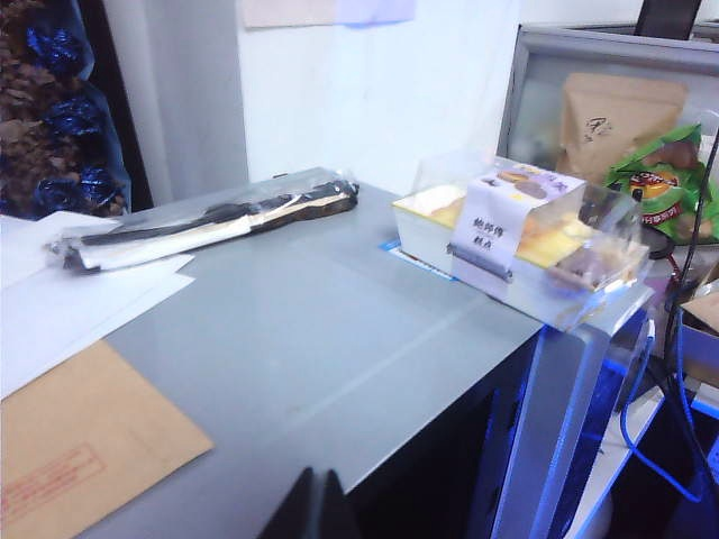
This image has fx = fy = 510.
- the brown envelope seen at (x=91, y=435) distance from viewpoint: 8 inches
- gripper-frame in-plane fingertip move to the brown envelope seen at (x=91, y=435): left 4 inches, down 3 inches
